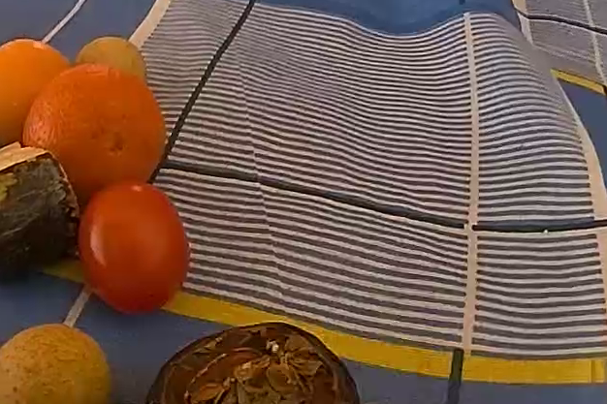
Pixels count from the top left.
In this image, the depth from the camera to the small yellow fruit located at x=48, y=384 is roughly 11.2cm.
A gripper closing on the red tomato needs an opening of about 2.5cm.
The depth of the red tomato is 13.2cm.
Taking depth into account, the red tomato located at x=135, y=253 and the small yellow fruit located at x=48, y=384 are 3.6cm apart.
